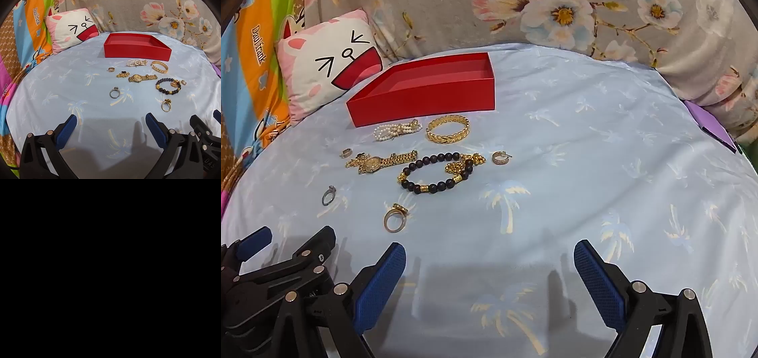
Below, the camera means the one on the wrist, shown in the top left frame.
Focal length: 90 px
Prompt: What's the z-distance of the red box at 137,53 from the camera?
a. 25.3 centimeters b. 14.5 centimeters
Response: a. 25.3 centimeters

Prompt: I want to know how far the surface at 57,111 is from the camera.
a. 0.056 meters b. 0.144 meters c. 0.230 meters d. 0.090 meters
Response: b. 0.144 meters

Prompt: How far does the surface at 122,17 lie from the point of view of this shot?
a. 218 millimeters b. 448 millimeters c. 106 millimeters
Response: b. 448 millimeters

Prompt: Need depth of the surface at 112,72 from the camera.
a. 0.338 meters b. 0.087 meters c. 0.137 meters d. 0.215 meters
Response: d. 0.215 meters

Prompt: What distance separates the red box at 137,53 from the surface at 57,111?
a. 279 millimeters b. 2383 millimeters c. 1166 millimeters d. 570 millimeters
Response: a. 279 millimeters

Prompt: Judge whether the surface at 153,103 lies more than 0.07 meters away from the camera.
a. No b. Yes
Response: b. Yes

